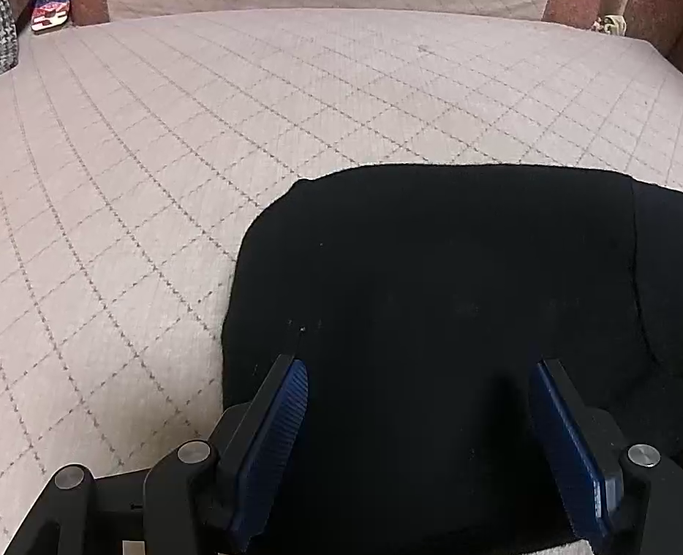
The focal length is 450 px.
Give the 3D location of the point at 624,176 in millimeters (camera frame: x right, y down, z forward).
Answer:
(122, -44, 165)

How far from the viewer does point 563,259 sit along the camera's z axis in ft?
0.48

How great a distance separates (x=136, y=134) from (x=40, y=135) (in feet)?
0.34

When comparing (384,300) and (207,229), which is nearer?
(384,300)

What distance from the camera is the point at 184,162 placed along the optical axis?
27.5 centimetres

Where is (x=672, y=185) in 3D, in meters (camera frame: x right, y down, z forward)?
(0.250, -0.070, 0.271)

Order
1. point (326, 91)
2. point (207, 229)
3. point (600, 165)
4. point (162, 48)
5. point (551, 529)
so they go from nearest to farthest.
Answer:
1. point (551, 529)
2. point (207, 229)
3. point (600, 165)
4. point (326, 91)
5. point (162, 48)

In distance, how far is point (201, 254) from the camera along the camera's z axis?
228 millimetres

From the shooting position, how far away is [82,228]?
239 millimetres

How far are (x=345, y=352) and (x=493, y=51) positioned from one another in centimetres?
39.1

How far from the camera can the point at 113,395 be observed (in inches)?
6.87

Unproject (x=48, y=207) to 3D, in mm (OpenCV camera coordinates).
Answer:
(-195, -43, 250)

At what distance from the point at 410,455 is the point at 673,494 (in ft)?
0.25

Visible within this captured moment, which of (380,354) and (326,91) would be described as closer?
(380,354)

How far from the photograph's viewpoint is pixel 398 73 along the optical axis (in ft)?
1.16

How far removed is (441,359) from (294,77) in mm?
295

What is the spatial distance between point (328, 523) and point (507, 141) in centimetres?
27.3

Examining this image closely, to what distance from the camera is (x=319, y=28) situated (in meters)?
0.42

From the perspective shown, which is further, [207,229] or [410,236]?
[207,229]

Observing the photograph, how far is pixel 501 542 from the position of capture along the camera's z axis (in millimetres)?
109

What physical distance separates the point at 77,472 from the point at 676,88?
61.5 centimetres

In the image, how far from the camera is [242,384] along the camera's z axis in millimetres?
144

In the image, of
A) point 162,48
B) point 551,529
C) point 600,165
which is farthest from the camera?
point 162,48
